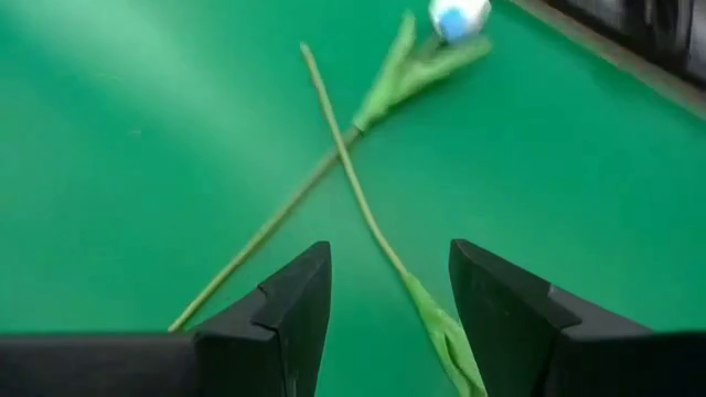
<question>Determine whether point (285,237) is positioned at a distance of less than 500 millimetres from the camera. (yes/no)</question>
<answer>yes</answer>
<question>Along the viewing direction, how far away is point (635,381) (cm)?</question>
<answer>4.4 centimetres</answer>
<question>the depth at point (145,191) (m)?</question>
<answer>0.247 metres</answer>
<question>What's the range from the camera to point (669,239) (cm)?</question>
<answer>21.1 centimetres</answer>
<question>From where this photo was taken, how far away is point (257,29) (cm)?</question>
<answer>28.7 centimetres</answer>
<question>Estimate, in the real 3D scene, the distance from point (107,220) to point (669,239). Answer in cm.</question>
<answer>35.5 centimetres</answer>
